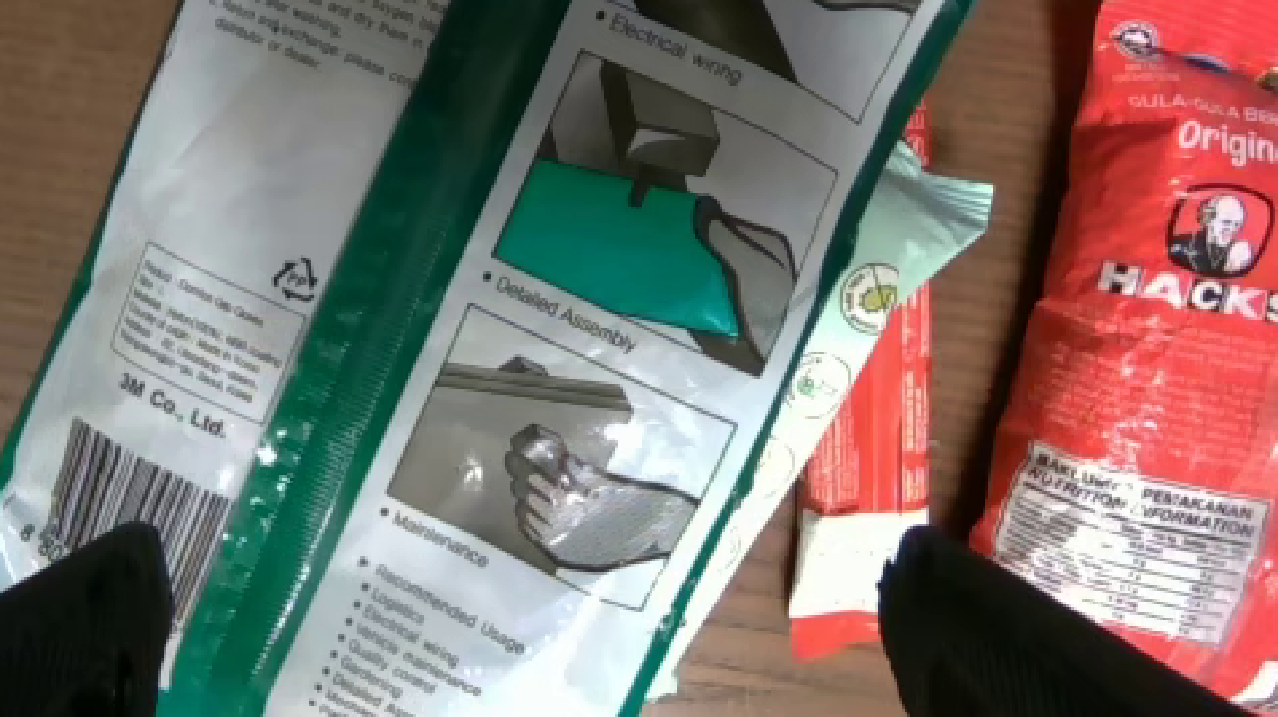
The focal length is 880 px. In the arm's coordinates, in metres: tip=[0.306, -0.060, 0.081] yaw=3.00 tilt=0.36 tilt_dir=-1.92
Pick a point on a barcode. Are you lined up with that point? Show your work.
Barcode: pixel (116, 490)
Going straight down, the gripper lands at: (487, 426)
Offset right in the picture ≈ -0.069 m
Offset up in the picture ≈ -0.016 m
Picture right, in the arm's axes = (cos(yaw), sin(yaw)) = (cos(3.00), sin(3.00)) = (-0.990, 0.141)
Picture up, in the arm's axes = (-sin(yaw), cos(yaw)) = (-0.141, -0.990)
Move = offset right × picture right + offset up × picture up = -0.069 × (-0.990, 0.141) + (-0.016) × (-0.141, -0.990) = (0.071, 0.006) m
Goal = tip + move = (0.306, -0.060) + (0.071, 0.006) = (0.377, -0.054) m
Distance to move = √(0.071² + 0.006²) = 0.071 m
Lined up (within 0.02 m)? 0.071 ≥ 0.02, so no
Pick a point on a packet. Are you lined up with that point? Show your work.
Packet: pixel (390, 358)
Going straight down, the gripper lands at: (487, 426)
Offset right in the picture ≈ -0.017 m
Offset up in the picture ≈ 0.012 m
Picture right, in the arm's axes = (cos(yaw), sin(yaw)) = (cos(3.00), sin(3.00)) = (-0.990, 0.141)
Picture up, in the arm's axes = (-sin(yaw), cos(yaw)) = (-0.141, -0.990)
Move = offset right × picture right + offset up × picture up = -0.017 × (-0.990, 0.141) + 0.012 × (-0.141, -0.990) = (0.015, -0.014) m
Goal = tip + move = (0.306, -0.060) + (0.015, -0.014) = (0.321, -0.074) m
Distance to move = √(0.015² + (-0.014)²) = 0.021 m
Lined up (within 0.02 m)? 0.021 ≥ 0.02, so no
